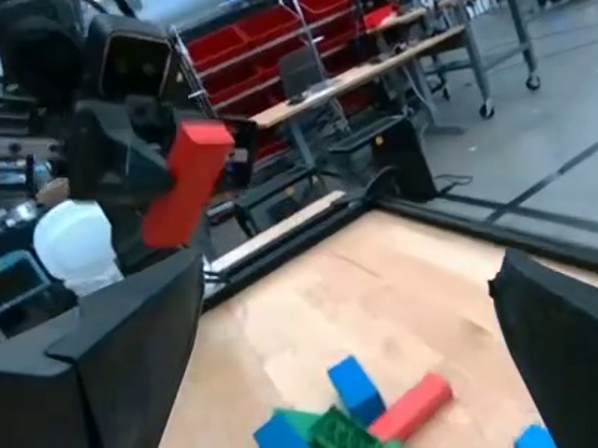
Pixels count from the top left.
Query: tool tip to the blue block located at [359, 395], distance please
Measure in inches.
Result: 12.8
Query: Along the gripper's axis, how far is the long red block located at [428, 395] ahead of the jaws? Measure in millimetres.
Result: 206
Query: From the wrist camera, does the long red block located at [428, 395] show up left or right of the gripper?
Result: right
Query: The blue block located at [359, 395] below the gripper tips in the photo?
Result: yes
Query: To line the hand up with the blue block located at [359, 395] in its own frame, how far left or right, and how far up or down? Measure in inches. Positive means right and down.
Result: [1.2, 9.7]
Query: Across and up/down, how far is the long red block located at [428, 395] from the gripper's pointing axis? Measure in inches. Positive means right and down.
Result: [3.4, 9.4]
